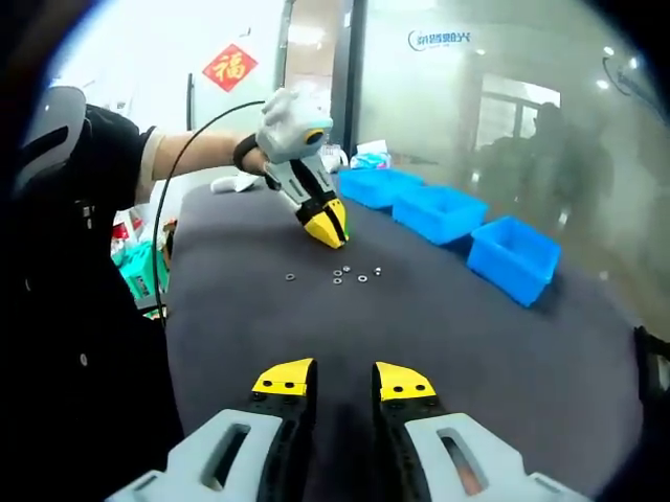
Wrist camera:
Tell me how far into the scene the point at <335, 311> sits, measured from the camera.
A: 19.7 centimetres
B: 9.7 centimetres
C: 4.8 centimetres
A: 19.7 centimetres

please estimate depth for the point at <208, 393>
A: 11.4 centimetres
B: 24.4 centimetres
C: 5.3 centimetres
A: 11.4 centimetres

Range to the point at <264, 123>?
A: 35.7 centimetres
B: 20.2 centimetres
B: 20.2 centimetres

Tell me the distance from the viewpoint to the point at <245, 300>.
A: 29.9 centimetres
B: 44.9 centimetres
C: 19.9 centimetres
C: 19.9 centimetres

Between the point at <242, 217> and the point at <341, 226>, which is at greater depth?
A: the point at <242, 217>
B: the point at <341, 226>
A: the point at <242, 217>

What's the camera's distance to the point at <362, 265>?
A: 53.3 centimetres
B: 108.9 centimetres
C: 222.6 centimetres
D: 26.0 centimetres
D: 26.0 centimetres

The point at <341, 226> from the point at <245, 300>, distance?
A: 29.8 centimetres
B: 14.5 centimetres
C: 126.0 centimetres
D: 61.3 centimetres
B: 14.5 centimetres

